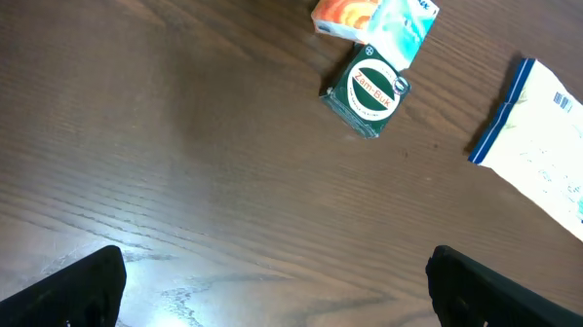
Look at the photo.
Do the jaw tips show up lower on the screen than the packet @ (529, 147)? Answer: Yes
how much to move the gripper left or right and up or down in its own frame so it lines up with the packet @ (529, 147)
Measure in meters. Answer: Right by 0.294m; down by 0.081m
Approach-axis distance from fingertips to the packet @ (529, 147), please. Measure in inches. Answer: About 10.1in
